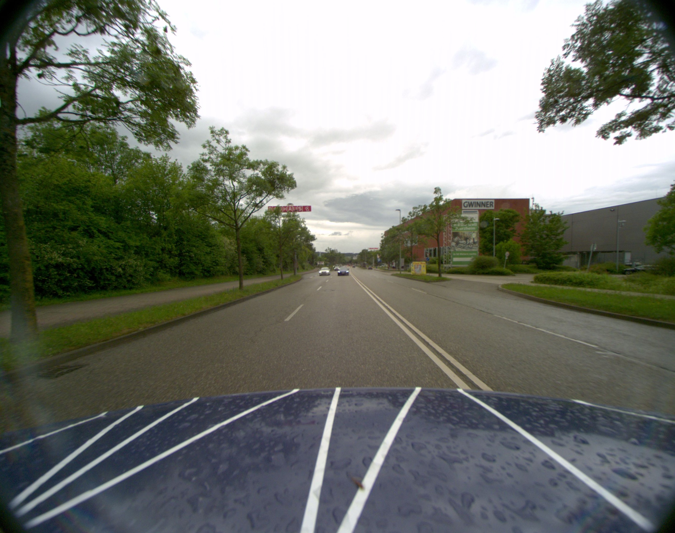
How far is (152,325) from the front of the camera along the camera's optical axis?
6.59 meters

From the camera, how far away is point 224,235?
3005cm

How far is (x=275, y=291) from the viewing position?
1740 centimetres

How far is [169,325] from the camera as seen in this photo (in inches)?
273

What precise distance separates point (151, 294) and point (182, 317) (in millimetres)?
9239

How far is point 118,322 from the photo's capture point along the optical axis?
21.8 ft

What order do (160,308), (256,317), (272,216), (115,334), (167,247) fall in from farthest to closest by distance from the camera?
(272,216) > (167,247) > (160,308) > (256,317) > (115,334)

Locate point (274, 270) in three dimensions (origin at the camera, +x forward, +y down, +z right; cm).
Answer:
(4325, 14, -1180)

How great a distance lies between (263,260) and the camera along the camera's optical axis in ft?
118

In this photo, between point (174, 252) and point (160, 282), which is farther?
point (174, 252)

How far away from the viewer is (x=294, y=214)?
74.1 ft

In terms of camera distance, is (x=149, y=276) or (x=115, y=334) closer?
(x=115, y=334)

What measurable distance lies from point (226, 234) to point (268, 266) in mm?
8219

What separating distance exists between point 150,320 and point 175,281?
1397 cm

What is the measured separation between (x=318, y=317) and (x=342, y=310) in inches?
58.2

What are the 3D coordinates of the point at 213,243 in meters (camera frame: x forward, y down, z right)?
(23.18, -2.45, -12.22)

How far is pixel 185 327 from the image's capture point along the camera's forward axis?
7243 mm

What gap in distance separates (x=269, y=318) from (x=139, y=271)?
11.9 metres

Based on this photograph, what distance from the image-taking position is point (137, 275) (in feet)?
48.2

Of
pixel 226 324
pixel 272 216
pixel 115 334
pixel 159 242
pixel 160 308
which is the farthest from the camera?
pixel 272 216

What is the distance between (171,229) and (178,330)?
15.9 metres

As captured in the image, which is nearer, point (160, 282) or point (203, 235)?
point (160, 282)

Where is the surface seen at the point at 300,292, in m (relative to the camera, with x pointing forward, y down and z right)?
(15.86, 1.55, -2.58)
